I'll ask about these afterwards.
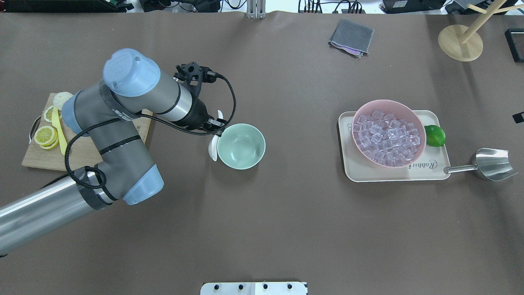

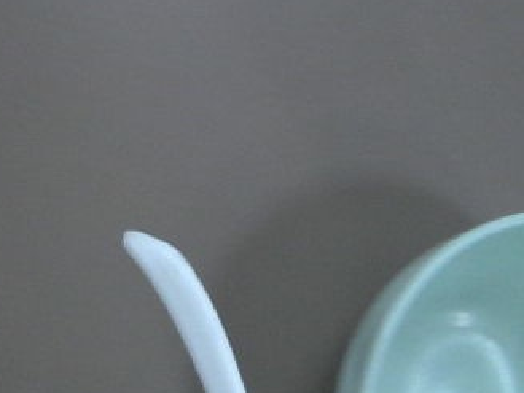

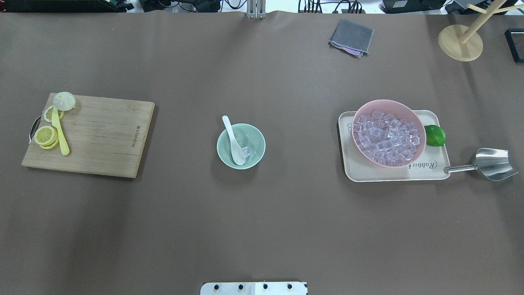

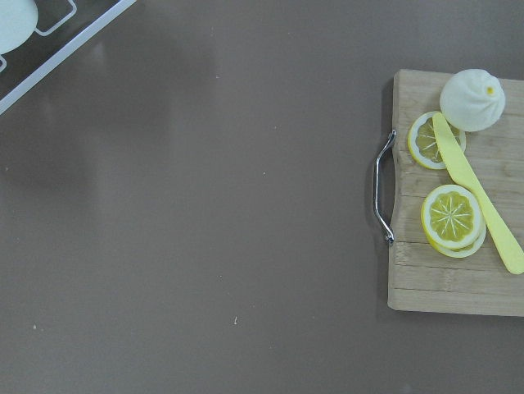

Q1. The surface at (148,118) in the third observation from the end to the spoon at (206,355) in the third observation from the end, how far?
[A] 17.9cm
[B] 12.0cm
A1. B

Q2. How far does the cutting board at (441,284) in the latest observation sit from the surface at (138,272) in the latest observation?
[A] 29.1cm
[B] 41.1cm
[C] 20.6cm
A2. A

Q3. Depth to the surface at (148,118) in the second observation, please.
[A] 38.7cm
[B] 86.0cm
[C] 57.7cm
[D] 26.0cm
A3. D

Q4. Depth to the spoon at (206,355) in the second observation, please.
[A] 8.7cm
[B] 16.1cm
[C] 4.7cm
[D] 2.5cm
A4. B

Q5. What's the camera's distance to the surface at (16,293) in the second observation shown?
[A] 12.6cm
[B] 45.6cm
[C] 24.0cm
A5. C

